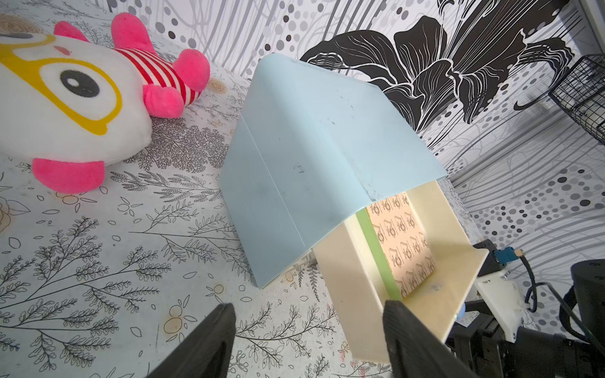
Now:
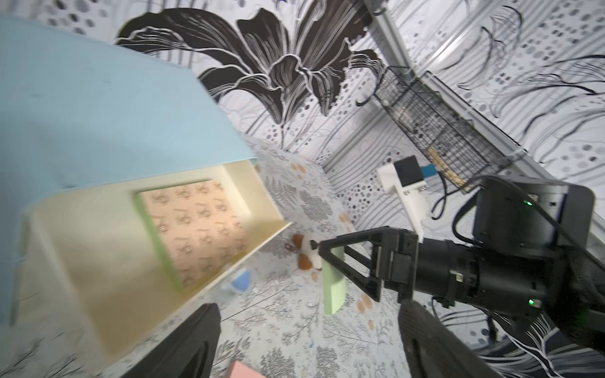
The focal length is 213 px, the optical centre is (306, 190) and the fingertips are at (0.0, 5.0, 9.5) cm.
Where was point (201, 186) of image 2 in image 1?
[395, 199]
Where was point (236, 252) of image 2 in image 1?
[429, 272]
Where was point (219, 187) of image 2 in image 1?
[406, 202]
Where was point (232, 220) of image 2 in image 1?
[420, 237]
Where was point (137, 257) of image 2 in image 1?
[368, 262]
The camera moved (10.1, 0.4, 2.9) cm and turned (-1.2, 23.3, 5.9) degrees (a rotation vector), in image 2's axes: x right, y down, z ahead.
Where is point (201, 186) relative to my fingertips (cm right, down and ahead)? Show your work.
Same point in image 1: (395, 199)
Lens distortion: small
Corrected for the turn = (395, 199) rotated by (1.2, -23.3, -5.9) degrees = (304, 190)
Parallax in x = 304 - 201 = 103 px
Pixels from centre = 304 - 306 = -2 px
Depth = (focal length * move right - pixels from centre * move ahead) / parallax = (213 * 10.1 - (-2) * 2.9) / 103 = (2151.3 - (-5.8)) / 103 = 2157.1 / 103 = 20.9 cm
Right of the camera = (x - centre x) * depth / focal length = (201 - 306) * 20.9 / 213 = -10.3 cm
Down from the camera = (y - centre y) * depth / focal length = (186 - 190) * 20.9 / 213 = -0.4 cm
From the fingertips = (right, down, depth) - fingertips = (-10.3, -0.4, 20.9) - (0.0, 5.0, 9.5) = (-10.3, -5.4, 11.4) cm
Would the fingertips close on that exact spot? no
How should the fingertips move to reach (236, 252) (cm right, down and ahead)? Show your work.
Same point in image 1: (429, 272)
Lens distortion: small
Corrected for the turn = (429, 272) rotated by (1.2, -23.3, -5.9) degrees = (337, 249)
Parallax in x = 337 - 236 = 101 px
Pixels from centre = 337 - 306 = 31 px
Depth = (focal length * move right - pixels from centre * move ahead) / parallax = (213 * 10.1 - 31 * 2.9) / 101 = (2151.3 - 89.9) / 101 = 2061.4 / 101 = 20.4 cm
Right of the camera ≈ -6.6 cm
Down from the camera ≈ 5.6 cm
From the fingertips = (right, down, depth) - fingertips = (-6.6, 5.6, 20.4) - (0.0, 5.0, 9.5) = (-6.6, 0.6, 10.9) cm
Would the fingertips close on that exact spot? no
